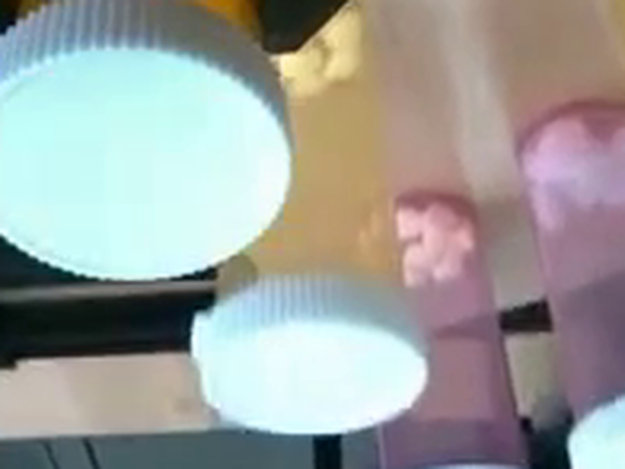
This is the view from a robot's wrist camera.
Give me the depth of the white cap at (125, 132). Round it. Approximately 0.08 meters
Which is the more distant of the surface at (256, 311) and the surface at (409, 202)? The surface at (409, 202)
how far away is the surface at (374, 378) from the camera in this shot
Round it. Approximately 0.12 meters
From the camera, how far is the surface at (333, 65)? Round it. Approximately 0.15 meters
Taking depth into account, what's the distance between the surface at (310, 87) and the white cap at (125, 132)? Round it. Approximately 0.07 meters
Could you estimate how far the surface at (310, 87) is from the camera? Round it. Approximately 0.15 meters
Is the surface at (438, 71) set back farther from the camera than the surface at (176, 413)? No
